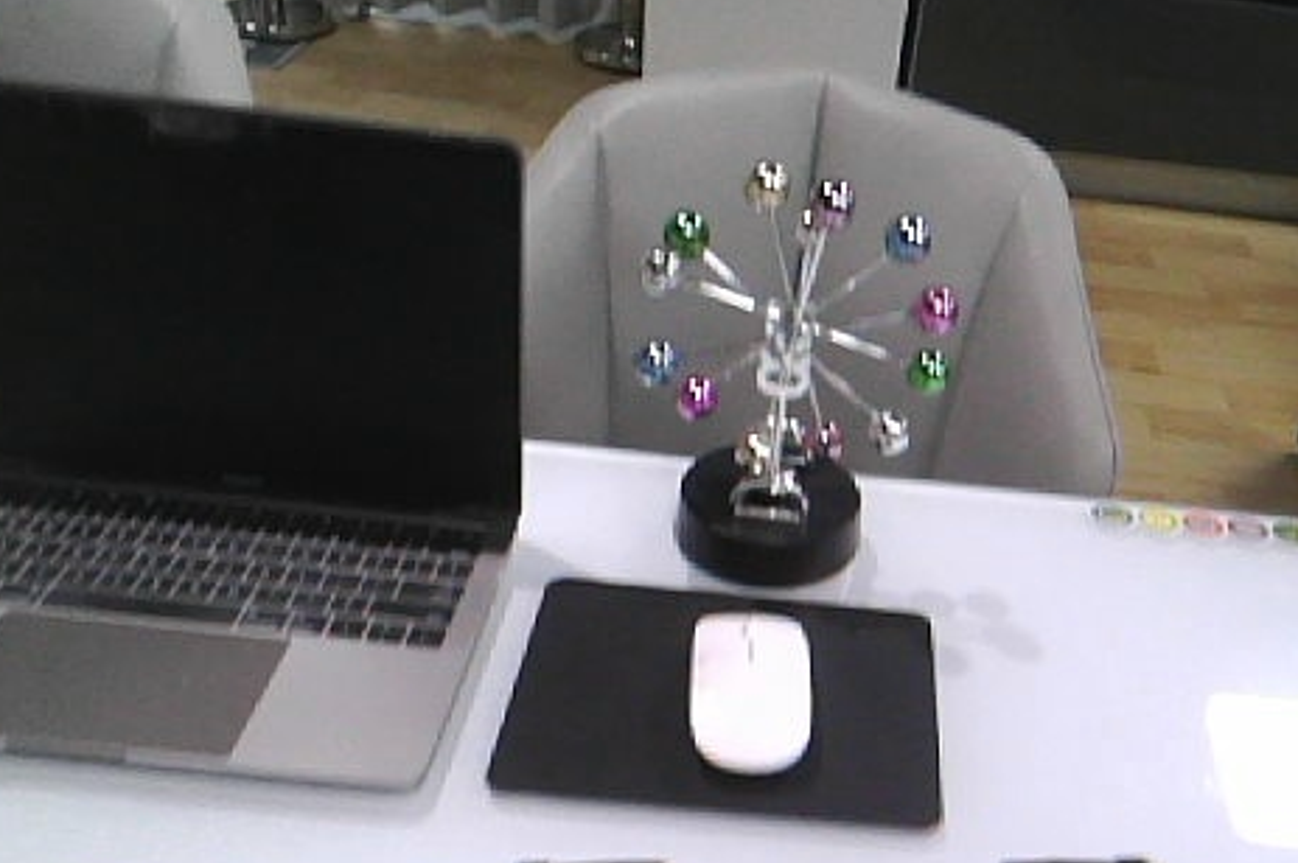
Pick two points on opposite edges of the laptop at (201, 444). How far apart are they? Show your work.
Real size ≈ 31.4 cm
Edge pixels: (170, 767), (235, 109)
Size in the image = √((235 − 170)² + (767 − 109)²) = 661 px
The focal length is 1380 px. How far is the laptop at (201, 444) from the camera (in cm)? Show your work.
Depth = focal length × real size ÷ size in the image = 1380 × 31.4 ÷ 661 = 65.6 cm
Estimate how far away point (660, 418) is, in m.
0.988
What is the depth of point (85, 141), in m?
0.673
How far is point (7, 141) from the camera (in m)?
0.674
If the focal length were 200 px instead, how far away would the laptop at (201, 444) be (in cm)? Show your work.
Depth = focal length × real size ÷ size in the image = 200 × 31.4 ÷ 661 = 9.5 cm
